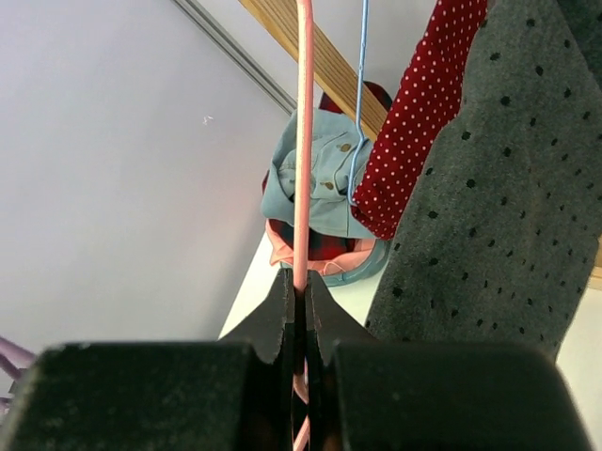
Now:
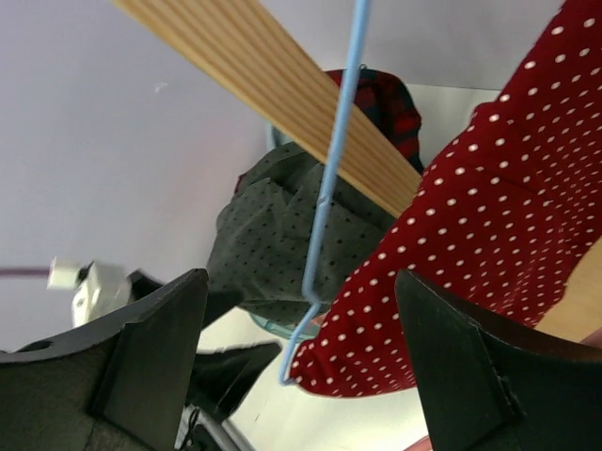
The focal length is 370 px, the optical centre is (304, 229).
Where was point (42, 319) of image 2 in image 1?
[113, 300]
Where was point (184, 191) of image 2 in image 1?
[223, 201]
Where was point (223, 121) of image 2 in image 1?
[251, 148]
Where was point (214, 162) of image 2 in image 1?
[245, 179]
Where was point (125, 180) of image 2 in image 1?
[181, 188]
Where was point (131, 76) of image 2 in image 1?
[188, 111]
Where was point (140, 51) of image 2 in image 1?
[195, 94]
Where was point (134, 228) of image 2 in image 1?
[185, 228]
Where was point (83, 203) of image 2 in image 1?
[150, 203]
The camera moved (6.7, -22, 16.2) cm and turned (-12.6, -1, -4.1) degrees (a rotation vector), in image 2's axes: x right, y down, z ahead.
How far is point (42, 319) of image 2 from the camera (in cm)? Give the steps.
In image 1: (113, 300)
Lens distortion: small
Without the rotation = (113, 300) rotated by (12.6, 1, 4.1) degrees = (122, 204)
Shift in y = 204 - 319 = -115 px
Pixels from centre = 204 - 229 = -25 px
Depth = (focal length · move down - pixels from centre · move ahead) / shift = (370 · (-22) - (-25) · 16.2) / (-115) = (-8140 - (-405)) / (-115) = -7735 / (-115) = 67.3 cm
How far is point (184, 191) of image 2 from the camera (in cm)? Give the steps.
In image 1: (223, 201)
Lens distortion: small
Without the rotation = (223, 201) rotated by (12.6, 1, 4.1) degrees = (232, 111)
Shift in y = 111 - 191 = -80 px
Pixels from centre = 111 - 229 = -118 px
Depth = (focal length · move down - pixels from centre · move ahead) / shift = (370 · (-22) - (-118) · 16.2) / (-80) = (-8140 - (-1911.6)) / (-80) = -6228.4 / (-80) = 77.9 cm
